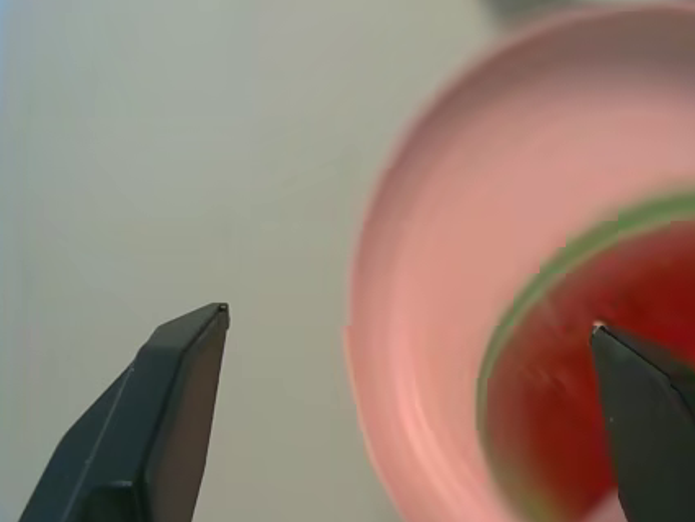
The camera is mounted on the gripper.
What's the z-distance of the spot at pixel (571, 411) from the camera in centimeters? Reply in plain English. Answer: The depth of the spot at pixel (571, 411) is 18.9 cm.
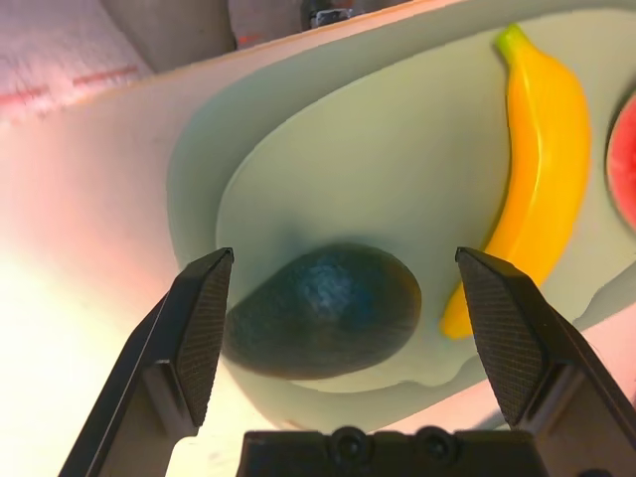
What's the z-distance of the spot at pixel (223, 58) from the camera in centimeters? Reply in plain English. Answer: The depth of the spot at pixel (223, 58) is 16.4 cm.
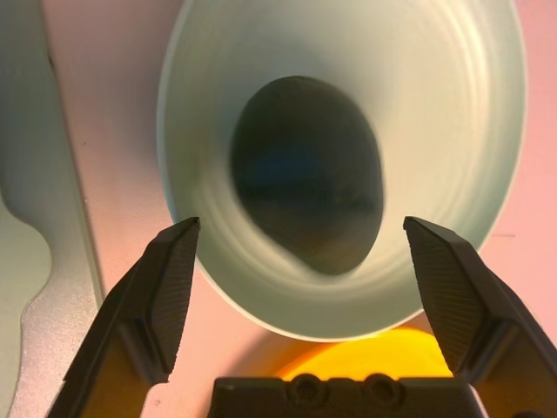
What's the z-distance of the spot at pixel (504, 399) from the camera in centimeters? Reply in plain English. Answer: The depth of the spot at pixel (504, 399) is 7.6 cm.
